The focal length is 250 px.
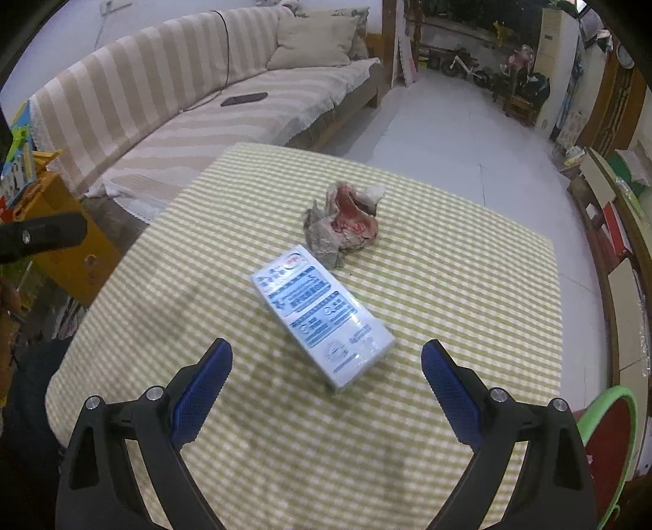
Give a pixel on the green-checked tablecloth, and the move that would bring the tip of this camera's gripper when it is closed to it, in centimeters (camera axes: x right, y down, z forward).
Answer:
(448,285), offset (11.4, -2.6, 8.6)

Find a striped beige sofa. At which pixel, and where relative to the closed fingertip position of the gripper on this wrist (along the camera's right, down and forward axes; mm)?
(183, 122), offset (-473, -541, 493)

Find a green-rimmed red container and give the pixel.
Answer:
(607, 449)

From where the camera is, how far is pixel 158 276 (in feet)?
0.753

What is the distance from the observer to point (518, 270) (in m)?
0.222

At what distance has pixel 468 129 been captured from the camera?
1.365m

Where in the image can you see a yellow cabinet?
[87, 268]

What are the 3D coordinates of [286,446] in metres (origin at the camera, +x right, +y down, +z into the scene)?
(-0.028, 0.124, 0.150)

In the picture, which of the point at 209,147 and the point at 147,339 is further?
the point at 209,147

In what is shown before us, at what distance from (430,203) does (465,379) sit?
0.244 m

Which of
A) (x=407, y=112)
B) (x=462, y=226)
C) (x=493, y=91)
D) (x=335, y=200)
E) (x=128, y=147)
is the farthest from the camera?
(x=493, y=91)

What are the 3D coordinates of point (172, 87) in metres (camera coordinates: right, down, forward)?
(-0.581, -0.713, 0.615)

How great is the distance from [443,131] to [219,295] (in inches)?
65.75

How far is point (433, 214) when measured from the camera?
0.864 ft

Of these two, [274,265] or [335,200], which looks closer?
[274,265]

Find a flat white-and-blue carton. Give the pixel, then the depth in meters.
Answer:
[322, 322], 0.161 meters

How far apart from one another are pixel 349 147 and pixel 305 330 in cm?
119.8

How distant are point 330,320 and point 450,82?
368.8cm

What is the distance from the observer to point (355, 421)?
6.28 inches

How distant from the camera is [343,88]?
804 millimetres

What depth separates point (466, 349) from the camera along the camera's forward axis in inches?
7.19

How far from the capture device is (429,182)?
98.8 centimetres
